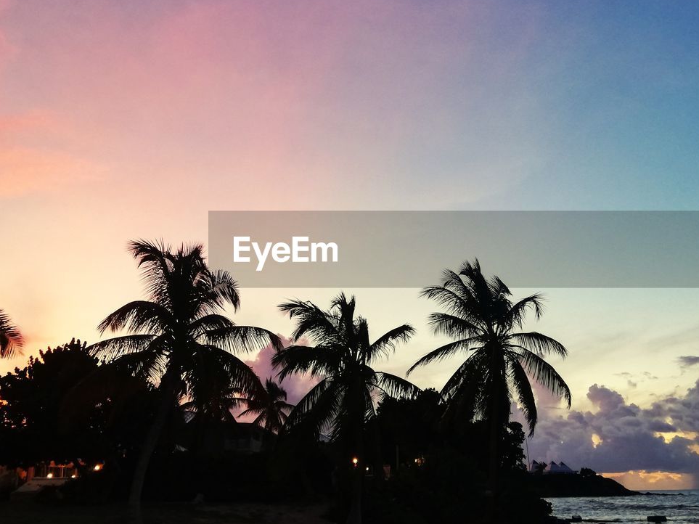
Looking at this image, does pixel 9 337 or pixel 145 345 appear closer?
pixel 9 337

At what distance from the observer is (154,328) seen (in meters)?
22.7

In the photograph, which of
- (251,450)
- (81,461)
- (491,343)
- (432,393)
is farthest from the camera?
(251,450)

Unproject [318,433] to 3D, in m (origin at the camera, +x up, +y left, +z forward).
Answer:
(-7.48, 1.35, 28.99)

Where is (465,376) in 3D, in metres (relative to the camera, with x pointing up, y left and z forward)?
(-5.51, -5.58, 31.97)

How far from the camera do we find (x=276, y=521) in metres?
30.5

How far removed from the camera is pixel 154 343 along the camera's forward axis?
73.2ft

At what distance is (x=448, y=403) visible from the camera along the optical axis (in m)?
33.4

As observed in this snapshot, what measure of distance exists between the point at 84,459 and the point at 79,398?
13.5 metres

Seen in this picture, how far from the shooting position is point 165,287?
23052mm

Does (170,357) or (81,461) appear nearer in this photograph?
(170,357)

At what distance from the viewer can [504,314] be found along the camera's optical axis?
3168cm

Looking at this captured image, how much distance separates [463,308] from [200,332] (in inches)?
562

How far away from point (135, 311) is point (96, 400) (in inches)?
143

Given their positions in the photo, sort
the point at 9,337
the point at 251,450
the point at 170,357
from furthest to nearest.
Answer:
the point at 251,450 > the point at 170,357 > the point at 9,337

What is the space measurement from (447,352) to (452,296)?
9.09 feet

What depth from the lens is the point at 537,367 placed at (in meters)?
31.0

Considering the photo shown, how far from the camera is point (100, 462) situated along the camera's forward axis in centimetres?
3627

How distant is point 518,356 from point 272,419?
12.8 meters

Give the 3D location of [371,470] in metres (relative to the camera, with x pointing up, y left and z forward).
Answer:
(-15.89, -1.67, 50.75)

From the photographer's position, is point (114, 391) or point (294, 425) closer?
point (114, 391)

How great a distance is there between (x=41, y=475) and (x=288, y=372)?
26.6m

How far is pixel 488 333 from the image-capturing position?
3176 cm
